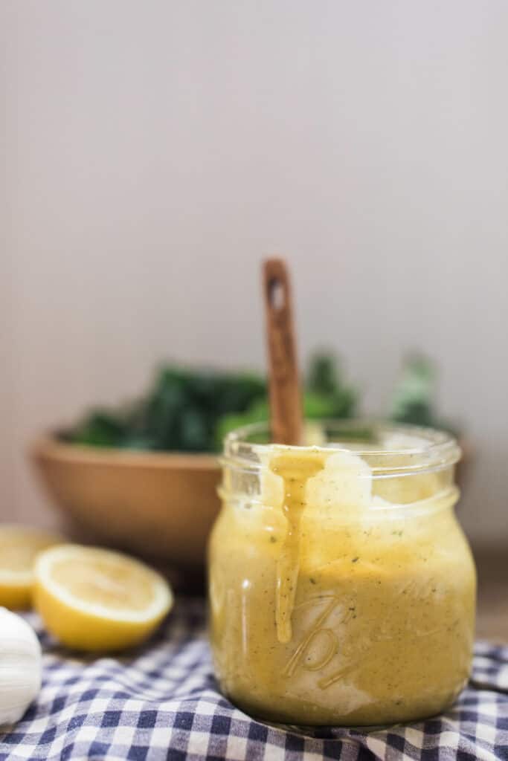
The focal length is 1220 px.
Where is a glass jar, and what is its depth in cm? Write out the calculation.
Position in the image: (341, 576)
Opposite edges: (337, 423), (346, 724)
Apparent size = √((346 - 337)² + (724 - 423)²) = 301 px
Physical size ≈ 10.1 cm
Depth = focal length · physical size / apparent size = 1220 · 10.1 / 301 = 40.9 cm
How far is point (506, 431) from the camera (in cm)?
62.9
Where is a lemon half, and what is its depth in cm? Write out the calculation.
Position in the image: (97, 597)
Opposite edges: (35, 582), (166, 612)
Apparent size = √((166 - 35)² + (612 - 582)²) = 134 px
Physical size ≈ 5.2 cm
Depth = focal length · physical size / apparent size = 1220 · 5.2 / 134 = 47.3 cm
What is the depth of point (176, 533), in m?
0.527
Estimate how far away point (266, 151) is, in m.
0.628
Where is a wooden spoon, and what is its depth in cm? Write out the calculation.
Position in the image: (281, 354)
Opposite edges: (275, 258), (288, 443)
Apparent size = √((288 - 275)² + (443 - 258)²) = 185 px
Physical size ≈ 7.0 cm
Depth = focal length · physical size / apparent size = 1220 · 7.0 / 185 = 46.2 cm
